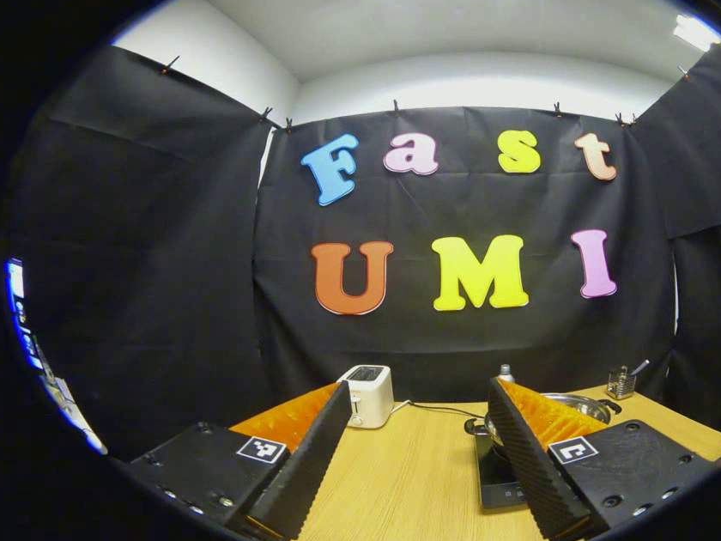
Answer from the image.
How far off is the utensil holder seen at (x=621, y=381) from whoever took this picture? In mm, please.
478

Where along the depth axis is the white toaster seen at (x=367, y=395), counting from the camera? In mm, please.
634

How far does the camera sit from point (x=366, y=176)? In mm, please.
1101

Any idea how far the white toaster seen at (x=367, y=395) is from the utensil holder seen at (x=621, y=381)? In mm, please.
770

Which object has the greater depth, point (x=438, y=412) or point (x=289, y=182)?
point (x=289, y=182)

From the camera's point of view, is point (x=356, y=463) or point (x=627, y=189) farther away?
point (x=627, y=189)

